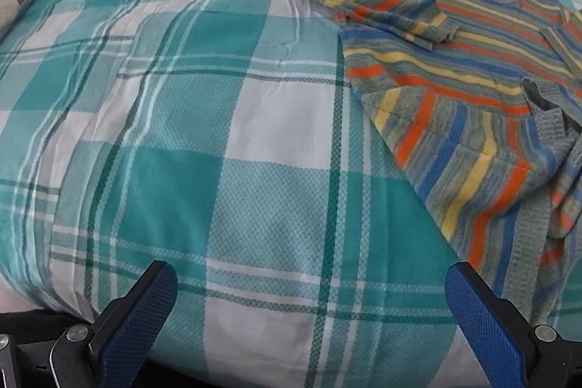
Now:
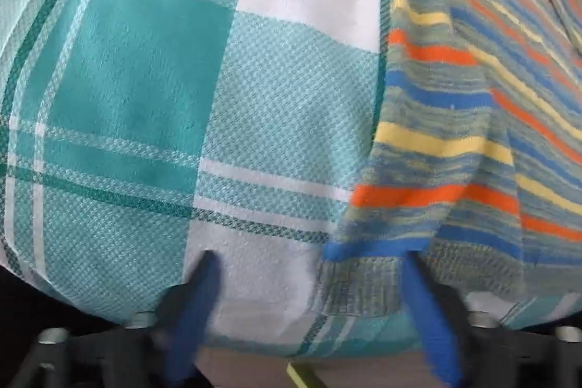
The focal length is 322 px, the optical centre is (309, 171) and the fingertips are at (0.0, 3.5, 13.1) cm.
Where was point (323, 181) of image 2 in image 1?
[290, 269]
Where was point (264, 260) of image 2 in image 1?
[255, 324]
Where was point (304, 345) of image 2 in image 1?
out of view
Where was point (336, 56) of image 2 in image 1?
[294, 179]
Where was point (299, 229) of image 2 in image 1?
[275, 302]
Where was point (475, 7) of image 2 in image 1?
[435, 92]
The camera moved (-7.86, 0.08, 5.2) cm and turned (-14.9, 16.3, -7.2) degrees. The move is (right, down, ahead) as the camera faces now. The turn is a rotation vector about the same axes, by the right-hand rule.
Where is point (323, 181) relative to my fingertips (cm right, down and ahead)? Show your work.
Same point in image 1: (290, 269)
Lens distortion: small
Without the rotation = (290, 269) rotated by (14.9, -16.3, 7.2) degrees = (189, 176)
Parallax in x = 189 - 323 = -134 px
Pixels from centre = 189 - 309 = -120 px
Depth = (focal length * move right - pixels from centre * move ahead) / parallax = (322 * (-7.86) - (-120) * 5.2) / (-134) = (-2530.92 - (-624)) / (-134) = -1906.92 / (-134) = 14.2 cm
Right of the camera = (x - centre x) * depth / focal length = (323 - 309) * 14.2 / 322 = 0.6 cm
Down from the camera = (y - centre y) * depth / focal length = (181 - 171) * 14.2 / 322 = 0.4 cm
Offset = (right, down, depth) - fingertips = (0.6, 0.4, 14.2) - (0.0, 3.5, 13.1) = (0.6, -3.1, 1.1) cm
If I closed now, would that point be between the fingertips? no
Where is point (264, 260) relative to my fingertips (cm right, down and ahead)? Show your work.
Same point in image 1: (255, 324)
Lens distortion: noticeable, but triangulation still works here
Without the rotation = (255, 324) rotated by (14.9, -16.3, 7.2) degrees = (148, 227)
Parallax in x = 148 - 264 = -116 px
Pixels from centre = 148 - 309 = -161 px
Depth = (focal length * move right - pixels from centre * move ahead) / parallax = (322 * (-7.86) - (-161) * 5.2) / (-116) = (-2530.92 - (-837.2)) / (-116) = -1693.72 / (-116) = 14.6 cm
Right of the camera: about -2.1 cm
Down from the camera: about 4.2 cm
Offset = (right, down, depth) - fingertips = (-2.1, 4.2, 14.6) - (0.0, 3.5, 13.1) = (-2.1, 0.7, 1.5) cm
If I closed now, would that point be between the fingertips? maybe
